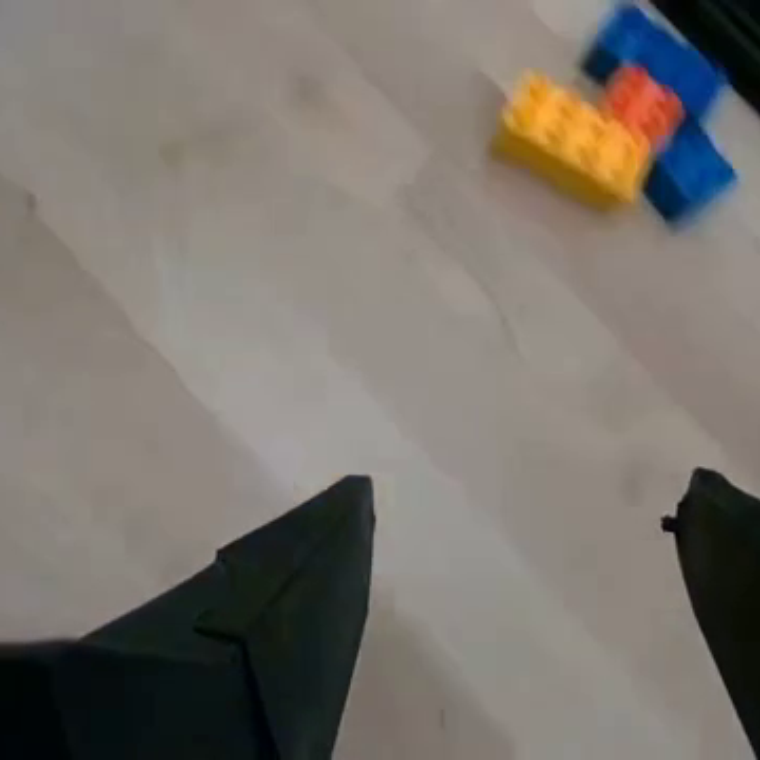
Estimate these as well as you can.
Gripper pointing at the small blue brick seen at (689, 180) with under 40 millimetres of offset from its axis? (Y/N)
=> N
Is the gap between the fingertips and the yellow block seen at (558, 138) smaller than 500 millimetres? (Y/N)
=> Y
What's the spacing between the jaw tips and the small orange brick seen at (642, 104)?
=> 249 millimetres
